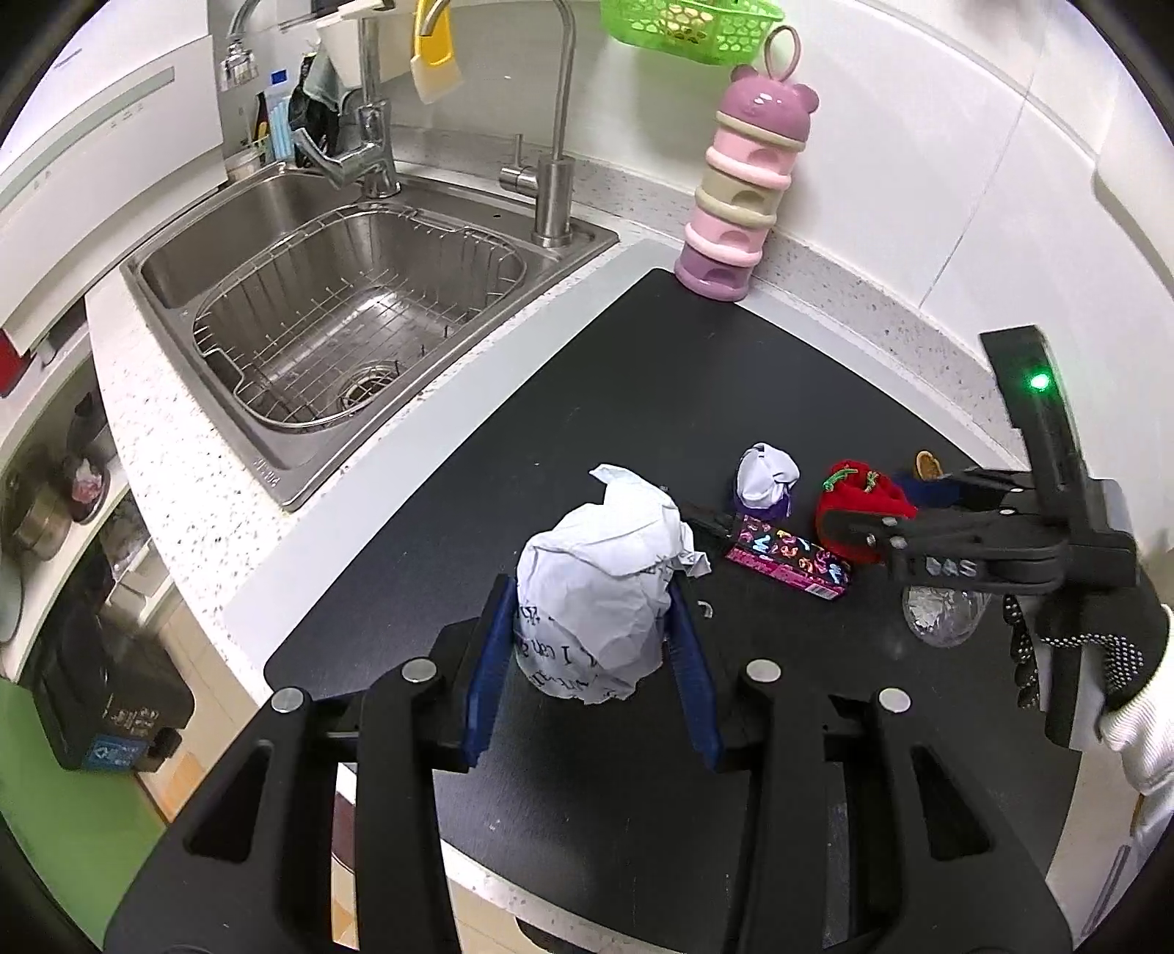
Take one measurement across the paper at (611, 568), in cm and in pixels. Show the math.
True size: about 6.4 cm
Endpoints: (546, 692), (655, 486)
Size in pixels = sqrt((655 - 546)^2 + (692 - 486)^2) = 233 px
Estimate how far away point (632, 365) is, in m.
0.322
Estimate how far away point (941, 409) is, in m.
0.355
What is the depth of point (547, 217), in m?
0.388
